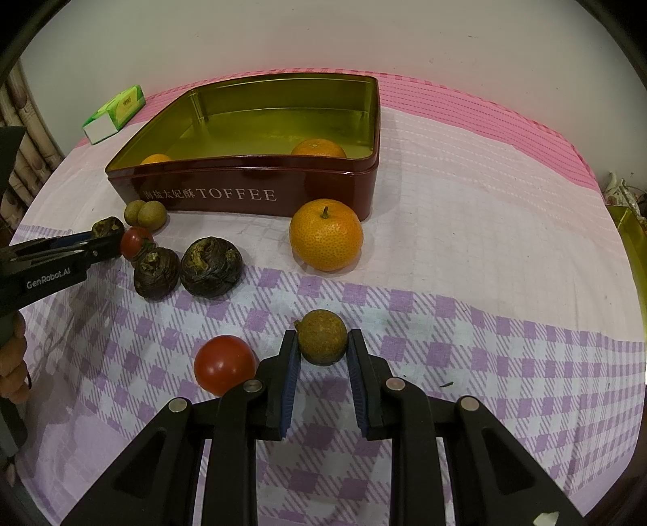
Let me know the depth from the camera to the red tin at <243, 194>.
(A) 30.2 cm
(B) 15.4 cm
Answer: (B)
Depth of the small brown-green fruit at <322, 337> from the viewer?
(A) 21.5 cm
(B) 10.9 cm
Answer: (B)
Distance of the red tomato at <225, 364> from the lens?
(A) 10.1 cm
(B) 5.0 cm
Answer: (A)
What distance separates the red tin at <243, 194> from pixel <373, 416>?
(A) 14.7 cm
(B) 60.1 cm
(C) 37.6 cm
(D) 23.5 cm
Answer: (A)
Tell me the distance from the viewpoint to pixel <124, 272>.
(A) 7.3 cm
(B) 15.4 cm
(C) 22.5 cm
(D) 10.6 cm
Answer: (B)
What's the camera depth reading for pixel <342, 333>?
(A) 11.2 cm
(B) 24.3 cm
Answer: (A)
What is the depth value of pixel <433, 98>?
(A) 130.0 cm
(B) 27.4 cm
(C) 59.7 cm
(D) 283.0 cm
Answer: (B)
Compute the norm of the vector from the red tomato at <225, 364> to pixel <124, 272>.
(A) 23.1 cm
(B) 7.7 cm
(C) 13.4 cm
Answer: (C)
